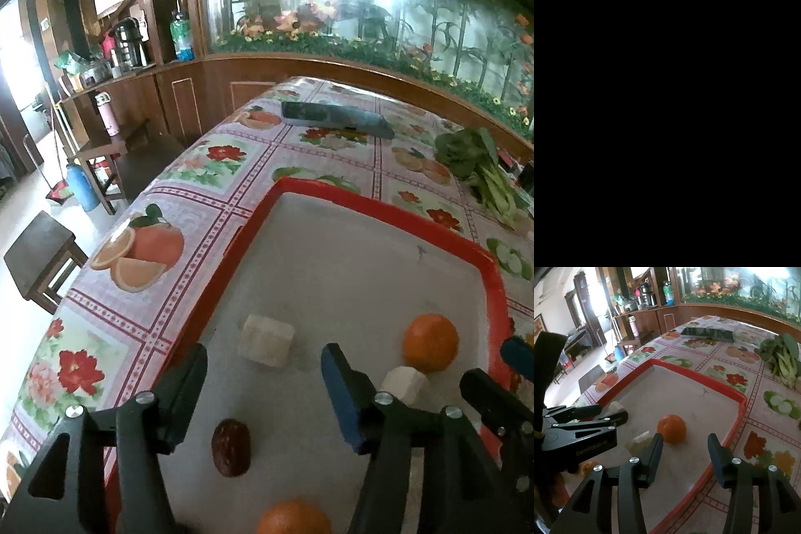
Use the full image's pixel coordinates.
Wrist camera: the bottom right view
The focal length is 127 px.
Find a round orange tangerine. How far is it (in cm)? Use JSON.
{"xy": [671, 428], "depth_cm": 14.2}
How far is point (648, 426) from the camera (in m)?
0.179
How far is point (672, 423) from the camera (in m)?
0.144
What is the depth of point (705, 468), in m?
0.134
